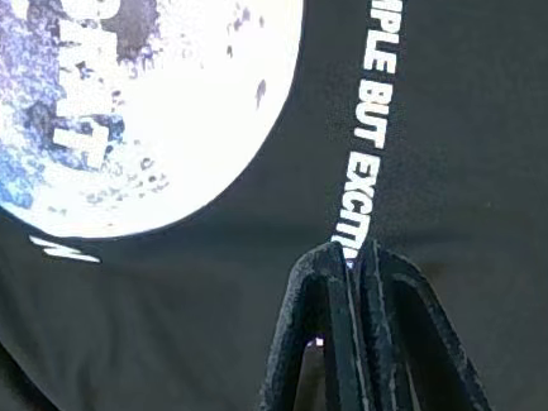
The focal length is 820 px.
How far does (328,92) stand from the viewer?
0.210m

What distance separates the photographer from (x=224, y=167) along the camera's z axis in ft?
0.749

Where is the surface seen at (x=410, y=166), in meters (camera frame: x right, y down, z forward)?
(0.034, -0.009, 0.203)

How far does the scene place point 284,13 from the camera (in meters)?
0.212

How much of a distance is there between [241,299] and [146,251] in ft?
0.110

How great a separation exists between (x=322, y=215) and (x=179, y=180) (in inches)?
1.76

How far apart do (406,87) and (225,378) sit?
0.104 meters

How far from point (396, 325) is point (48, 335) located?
0.194 metres

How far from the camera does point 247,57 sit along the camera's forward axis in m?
0.219

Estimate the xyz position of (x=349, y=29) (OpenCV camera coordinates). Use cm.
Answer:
(1.9, -4.2, 20.5)

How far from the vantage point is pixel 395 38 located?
0.200 meters

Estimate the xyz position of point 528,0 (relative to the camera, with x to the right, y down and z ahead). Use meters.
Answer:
(0.056, -0.044, 0.183)

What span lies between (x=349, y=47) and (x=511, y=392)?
9.3 cm

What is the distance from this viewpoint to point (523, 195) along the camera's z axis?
0.191 metres

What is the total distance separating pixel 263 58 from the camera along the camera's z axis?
0.217m

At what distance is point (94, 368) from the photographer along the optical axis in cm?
27.3

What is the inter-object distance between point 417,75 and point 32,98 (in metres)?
0.120

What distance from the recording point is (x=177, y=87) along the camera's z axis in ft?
0.755
